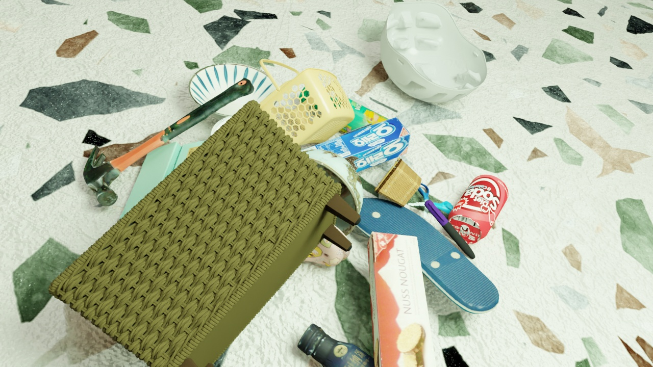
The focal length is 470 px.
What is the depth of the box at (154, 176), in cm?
77.1
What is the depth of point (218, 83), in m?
0.916
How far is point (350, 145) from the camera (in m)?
0.858
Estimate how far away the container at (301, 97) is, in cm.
89.1
